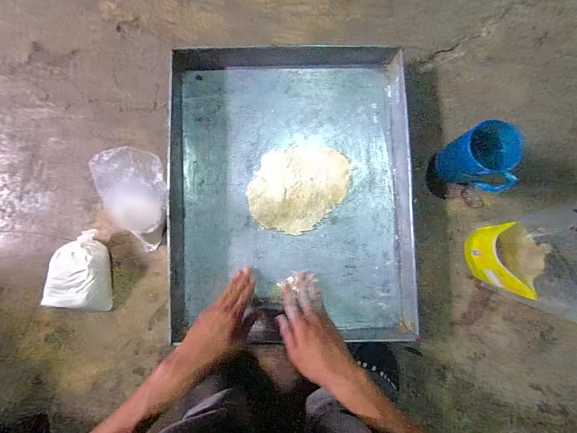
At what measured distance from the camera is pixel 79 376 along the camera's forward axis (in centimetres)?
46.2

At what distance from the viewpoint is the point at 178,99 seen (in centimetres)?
48.7

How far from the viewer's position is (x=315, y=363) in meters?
0.37

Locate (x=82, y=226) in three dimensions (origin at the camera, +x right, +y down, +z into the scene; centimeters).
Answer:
(-37.9, 1.9, 47.9)

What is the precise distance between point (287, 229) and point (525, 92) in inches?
20.81

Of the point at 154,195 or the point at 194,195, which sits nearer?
the point at 154,195

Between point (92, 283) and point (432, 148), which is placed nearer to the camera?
point (92, 283)

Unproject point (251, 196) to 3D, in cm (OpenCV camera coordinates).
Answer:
(-6.9, -3.6, 48.7)

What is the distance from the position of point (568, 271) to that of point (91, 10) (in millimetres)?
883

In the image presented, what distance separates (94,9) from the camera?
0.49m

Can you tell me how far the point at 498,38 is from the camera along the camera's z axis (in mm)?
500

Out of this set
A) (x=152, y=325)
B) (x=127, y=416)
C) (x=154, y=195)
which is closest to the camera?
(x=127, y=416)

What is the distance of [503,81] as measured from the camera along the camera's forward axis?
0.50 m

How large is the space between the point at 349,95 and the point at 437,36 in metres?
0.21

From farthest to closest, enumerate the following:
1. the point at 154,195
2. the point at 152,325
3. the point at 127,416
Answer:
the point at 152,325
the point at 154,195
the point at 127,416

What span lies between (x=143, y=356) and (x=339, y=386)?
349 millimetres

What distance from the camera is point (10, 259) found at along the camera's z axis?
476mm

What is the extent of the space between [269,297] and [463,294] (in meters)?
0.36

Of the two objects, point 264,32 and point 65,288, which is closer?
point 65,288

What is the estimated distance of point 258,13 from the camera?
0.51m

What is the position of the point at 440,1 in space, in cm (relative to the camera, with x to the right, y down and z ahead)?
(29.1, -41.4, 50.0)

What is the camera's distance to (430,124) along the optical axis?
0.50 m

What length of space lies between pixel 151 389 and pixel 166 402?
24 mm
